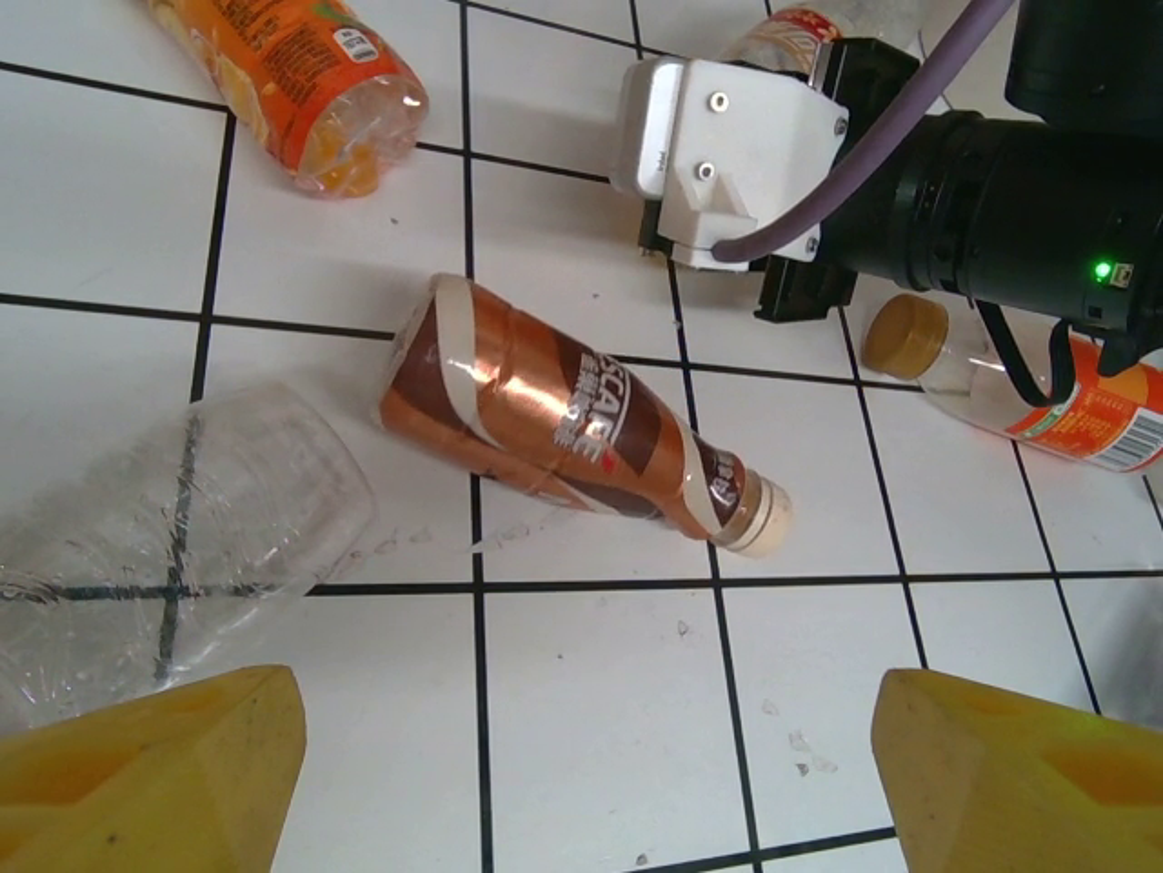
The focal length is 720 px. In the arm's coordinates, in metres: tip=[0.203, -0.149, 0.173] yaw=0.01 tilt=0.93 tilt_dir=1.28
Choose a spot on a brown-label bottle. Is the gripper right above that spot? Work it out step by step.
Brown-label bottle: pixel (564, 422)
Where the gripper would land: (398, 731)
Error right in the image ≈ 0.036 m
Error up in the image ≈ 0.094 m
Image right, in the arm's axes = (cos(yaw), sin(yaw)) = (cos(0.01), sin(0.01)) = (1.000, 0.010)
Image up, in the arm's axes = (-sin(yaw), cos(yaw)) = (-0.010, 1.000)
Move = error right × image right + error up × image up = 0.036 × (1.000, 0.010) + 0.094 × (-0.010, 1.000) = (0.035, 0.094) m
New position = tip + move = (0.203, -0.149) + (0.035, 0.094) = (0.238, -0.055) m
Length of the move = √(0.035² + 0.094²) = 0.100 m
Lined up (within 0.02 m)? 0.100 ≥ 0.02, so no
